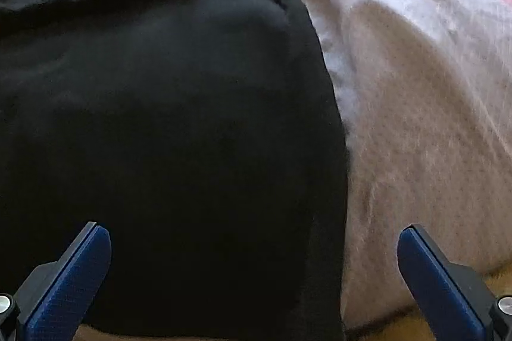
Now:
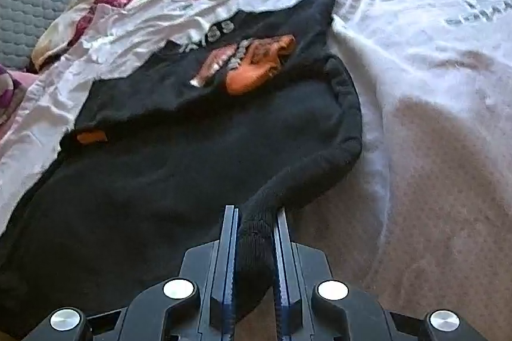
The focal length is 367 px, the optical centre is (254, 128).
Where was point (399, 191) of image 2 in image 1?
[368, 90]
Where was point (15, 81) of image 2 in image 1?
out of view
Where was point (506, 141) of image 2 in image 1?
[473, 61]
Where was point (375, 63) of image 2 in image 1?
out of view
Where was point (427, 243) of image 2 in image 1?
[399, 150]
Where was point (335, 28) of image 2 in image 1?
out of view
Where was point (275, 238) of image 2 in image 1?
moved
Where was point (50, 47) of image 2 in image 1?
out of view
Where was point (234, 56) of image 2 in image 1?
out of view
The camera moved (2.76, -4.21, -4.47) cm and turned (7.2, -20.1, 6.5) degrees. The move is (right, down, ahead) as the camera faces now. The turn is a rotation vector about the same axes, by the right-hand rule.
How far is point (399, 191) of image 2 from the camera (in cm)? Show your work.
Same point in image 1: (368, 90)
Lens distortion: too large to triangulate
Depth by eye: about 18.6 cm
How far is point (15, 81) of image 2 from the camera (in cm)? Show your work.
Same point in image 1: out of view, so can't triangulate
Depth by eye: about 83.0 cm
